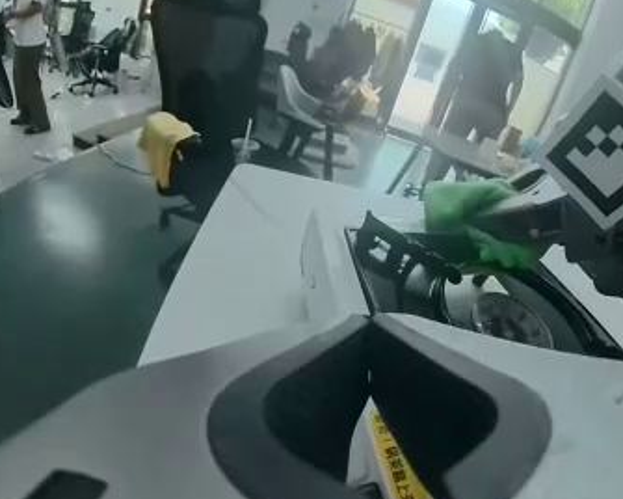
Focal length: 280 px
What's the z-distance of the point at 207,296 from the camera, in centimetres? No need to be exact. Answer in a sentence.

The point at 207,296 sits 25 cm from the camera.

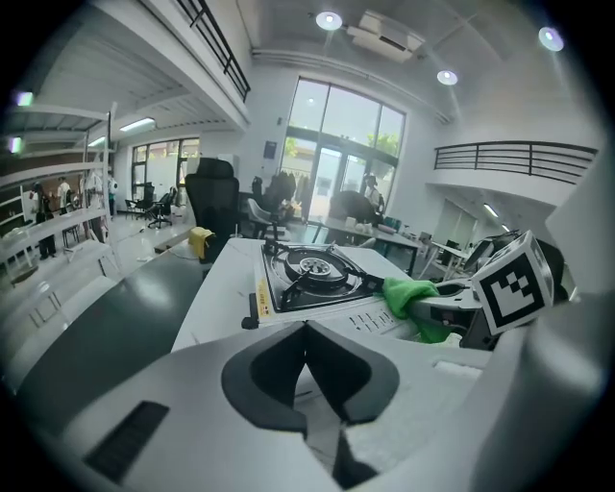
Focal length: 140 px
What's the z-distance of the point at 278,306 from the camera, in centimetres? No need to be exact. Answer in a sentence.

The point at 278,306 sits 19 cm from the camera.

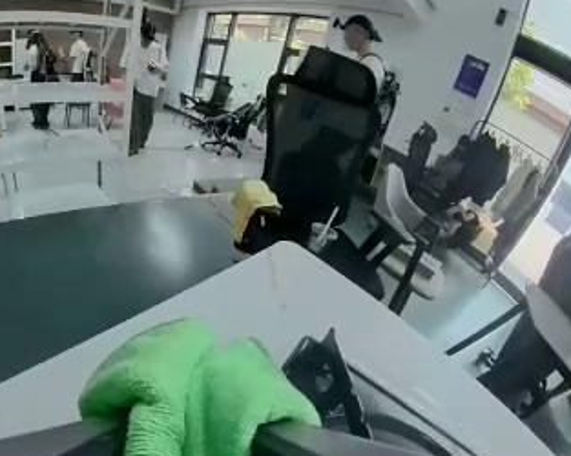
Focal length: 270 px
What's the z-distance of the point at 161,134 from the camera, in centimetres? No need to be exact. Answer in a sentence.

The point at 161,134 sits 427 cm from the camera.

